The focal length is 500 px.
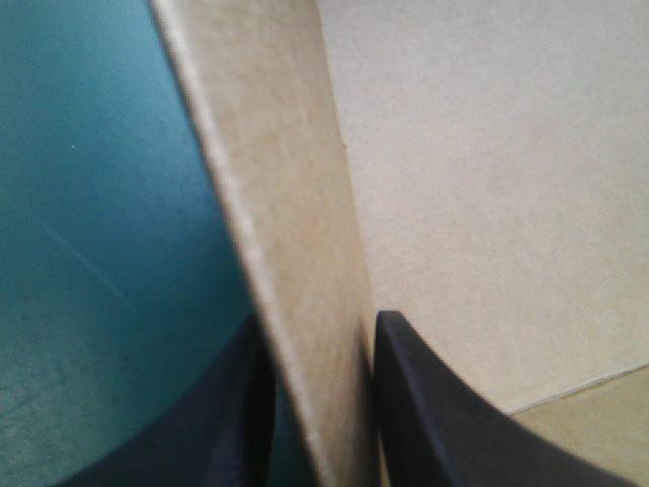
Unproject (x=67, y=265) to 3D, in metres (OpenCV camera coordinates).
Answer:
(-0.113, 0.021, 0.226)

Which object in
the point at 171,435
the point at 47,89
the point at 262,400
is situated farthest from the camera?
the point at 47,89

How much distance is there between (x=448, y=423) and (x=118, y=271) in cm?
19.2

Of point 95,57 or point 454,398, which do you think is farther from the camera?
point 95,57

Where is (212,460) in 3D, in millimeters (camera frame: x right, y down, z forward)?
(-14, 31, 65)

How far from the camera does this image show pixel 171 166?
0.232 m

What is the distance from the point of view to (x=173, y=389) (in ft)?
0.763

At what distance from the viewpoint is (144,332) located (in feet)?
0.757

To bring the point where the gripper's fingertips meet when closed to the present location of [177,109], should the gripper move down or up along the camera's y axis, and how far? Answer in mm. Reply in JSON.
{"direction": "up", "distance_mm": 82}

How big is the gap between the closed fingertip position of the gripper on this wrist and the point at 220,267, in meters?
0.125

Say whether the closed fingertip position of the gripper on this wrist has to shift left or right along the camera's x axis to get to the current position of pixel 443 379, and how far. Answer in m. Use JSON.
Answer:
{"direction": "right", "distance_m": 0.019}

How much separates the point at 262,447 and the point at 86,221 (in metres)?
0.166

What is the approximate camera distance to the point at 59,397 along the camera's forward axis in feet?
0.741

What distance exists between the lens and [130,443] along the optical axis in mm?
70

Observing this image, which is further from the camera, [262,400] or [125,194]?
[125,194]

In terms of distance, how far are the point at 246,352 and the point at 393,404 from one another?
0.098 feet

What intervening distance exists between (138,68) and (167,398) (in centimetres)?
15.2

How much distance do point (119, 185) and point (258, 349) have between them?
158 millimetres

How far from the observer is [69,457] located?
0.742 ft

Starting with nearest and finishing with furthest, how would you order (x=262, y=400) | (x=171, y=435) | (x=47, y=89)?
(x=171, y=435)
(x=262, y=400)
(x=47, y=89)

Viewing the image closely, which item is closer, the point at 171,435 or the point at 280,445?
the point at 171,435

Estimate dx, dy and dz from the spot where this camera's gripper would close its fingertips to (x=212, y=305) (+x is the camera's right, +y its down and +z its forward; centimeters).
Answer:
(-5.2, 0.9, 11.5)

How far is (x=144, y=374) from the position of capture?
0.757 ft

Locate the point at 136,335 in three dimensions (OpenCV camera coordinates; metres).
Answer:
(-0.084, 0.053, 0.230)

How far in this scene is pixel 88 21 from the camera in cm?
22.7

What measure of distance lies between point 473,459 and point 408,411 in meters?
0.021

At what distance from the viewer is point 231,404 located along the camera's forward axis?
0.262 feet
